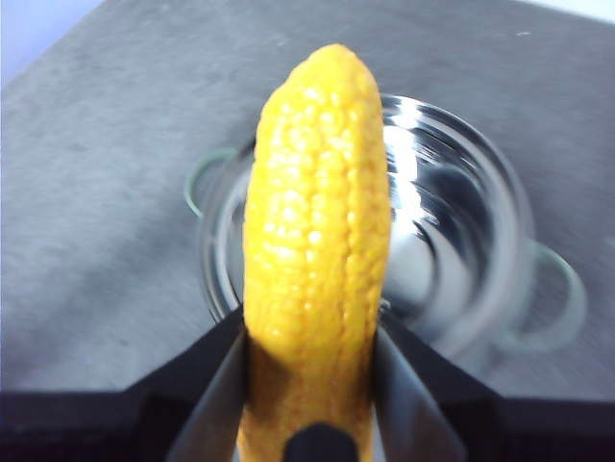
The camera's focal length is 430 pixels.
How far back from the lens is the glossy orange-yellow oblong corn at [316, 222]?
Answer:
10 cm
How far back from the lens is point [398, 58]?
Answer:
56 cm
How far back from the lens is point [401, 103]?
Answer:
33 cm
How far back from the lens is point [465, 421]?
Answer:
7 cm
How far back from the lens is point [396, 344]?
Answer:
10 cm
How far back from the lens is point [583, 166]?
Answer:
44 cm
